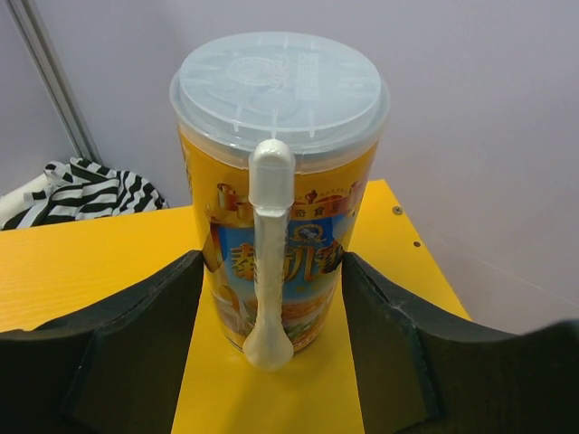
distance from camera to the spot at (167, 391)?
A) 0.11 meters B) 0.15 meters C) 0.07 meters

A

The spot at (321, 316) or the spot at (23, 117): which one is nearer the camera?
A) the spot at (23, 117) B) the spot at (321, 316)

B

Give the depth of the spot at (351, 112) relative to the camera.
A) 0.14 meters B) 0.09 meters

B

Need to know how much deeper the spot at (562, 114) is than the spot at (176, 378).
A) 0.15 meters B) 0.27 meters

A

Please tell me the depth of the spot at (109, 273) as seen from the camera.
A) 0.22 meters B) 0.36 meters C) 0.13 meters

A

